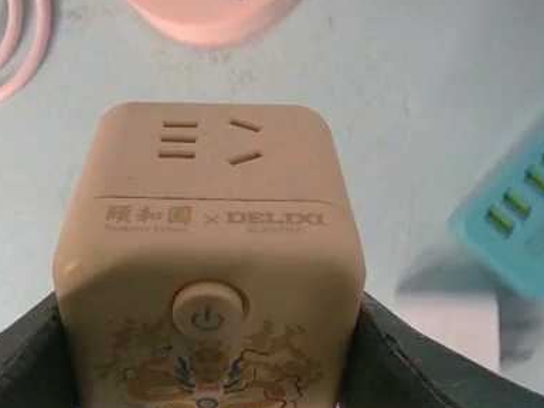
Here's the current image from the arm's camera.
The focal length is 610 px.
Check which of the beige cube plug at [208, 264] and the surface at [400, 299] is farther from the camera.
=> Looks like the surface at [400, 299].
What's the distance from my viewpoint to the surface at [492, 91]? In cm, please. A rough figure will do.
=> The surface at [492, 91] sits about 29 centimetres away.
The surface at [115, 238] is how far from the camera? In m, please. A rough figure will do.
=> The camera is 0.10 metres from the surface at [115, 238].
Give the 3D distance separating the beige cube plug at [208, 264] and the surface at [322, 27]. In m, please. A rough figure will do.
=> ~0.22 metres
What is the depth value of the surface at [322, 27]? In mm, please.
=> 299 millimetres.
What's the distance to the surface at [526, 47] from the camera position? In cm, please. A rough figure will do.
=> About 29 centimetres from the camera.
